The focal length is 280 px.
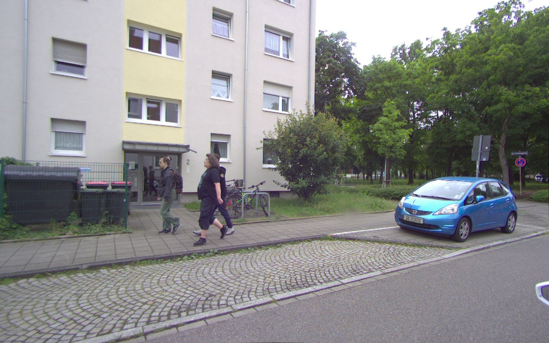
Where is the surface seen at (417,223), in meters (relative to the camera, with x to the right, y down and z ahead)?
(3.59, 1.22, 7.16)

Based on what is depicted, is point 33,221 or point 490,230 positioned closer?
point 33,221

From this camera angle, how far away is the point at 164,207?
6.61 m

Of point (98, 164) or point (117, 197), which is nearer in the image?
point (117, 197)

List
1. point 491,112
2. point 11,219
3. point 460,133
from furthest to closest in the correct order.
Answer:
1. point 460,133
2. point 491,112
3. point 11,219

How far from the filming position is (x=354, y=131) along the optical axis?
4271 cm

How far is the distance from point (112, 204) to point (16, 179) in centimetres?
180

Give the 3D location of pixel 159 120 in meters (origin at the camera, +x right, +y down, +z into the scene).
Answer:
(-4.94, -2.14, 11.87)

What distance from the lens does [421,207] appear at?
7.08 metres

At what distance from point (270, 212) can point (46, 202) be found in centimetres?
601

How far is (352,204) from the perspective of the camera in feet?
35.1

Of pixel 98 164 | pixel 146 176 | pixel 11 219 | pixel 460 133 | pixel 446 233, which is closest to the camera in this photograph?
pixel 11 219

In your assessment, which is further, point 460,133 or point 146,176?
point 460,133

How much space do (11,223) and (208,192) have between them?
13.1 ft

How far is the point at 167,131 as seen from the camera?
463 inches

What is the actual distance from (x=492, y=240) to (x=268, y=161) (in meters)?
10.0

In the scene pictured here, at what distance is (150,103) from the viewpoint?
1354cm

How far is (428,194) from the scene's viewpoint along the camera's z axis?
7576mm

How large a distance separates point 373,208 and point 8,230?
10.5m

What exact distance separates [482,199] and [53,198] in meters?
10.3

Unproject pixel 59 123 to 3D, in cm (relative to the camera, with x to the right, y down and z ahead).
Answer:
(-776, -172, 1007)

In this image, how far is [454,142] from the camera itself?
1147 inches

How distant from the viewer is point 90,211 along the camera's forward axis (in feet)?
21.1
